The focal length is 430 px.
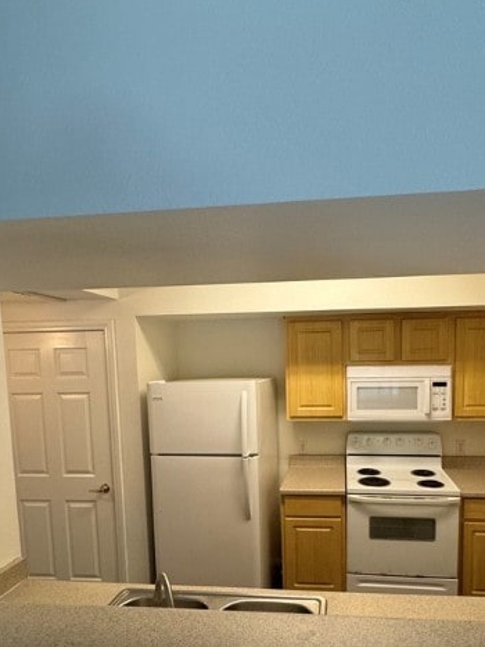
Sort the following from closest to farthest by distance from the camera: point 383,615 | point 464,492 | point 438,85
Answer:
point 438,85 < point 383,615 < point 464,492

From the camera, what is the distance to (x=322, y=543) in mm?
2580

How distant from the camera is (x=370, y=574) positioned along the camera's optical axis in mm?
2448

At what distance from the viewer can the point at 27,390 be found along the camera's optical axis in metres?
3.09

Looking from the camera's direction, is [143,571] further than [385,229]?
Yes

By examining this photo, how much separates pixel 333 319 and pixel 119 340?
143 centimetres

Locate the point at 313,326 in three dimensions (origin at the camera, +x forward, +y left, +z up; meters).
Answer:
(3.02, -0.52, -0.04)

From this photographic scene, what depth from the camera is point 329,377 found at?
297cm

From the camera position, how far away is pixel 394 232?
2.83 ft

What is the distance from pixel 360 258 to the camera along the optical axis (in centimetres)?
111

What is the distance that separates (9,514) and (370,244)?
1525 mm

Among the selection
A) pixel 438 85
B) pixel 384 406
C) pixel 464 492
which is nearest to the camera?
pixel 438 85

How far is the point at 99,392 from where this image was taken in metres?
2.96

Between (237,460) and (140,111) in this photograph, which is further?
(237,460)

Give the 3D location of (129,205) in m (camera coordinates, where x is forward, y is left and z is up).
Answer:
(0.77, 0.17, 0.18)

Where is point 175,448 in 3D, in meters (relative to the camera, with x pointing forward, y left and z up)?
(2.73, 0.41, -0.82)

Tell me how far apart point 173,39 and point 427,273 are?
911 mm

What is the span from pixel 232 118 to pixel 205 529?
253 centimetres

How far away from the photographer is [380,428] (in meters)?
3.19

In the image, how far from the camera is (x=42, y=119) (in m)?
0.82

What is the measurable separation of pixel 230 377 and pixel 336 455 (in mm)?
1055

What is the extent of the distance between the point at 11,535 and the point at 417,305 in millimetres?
2295
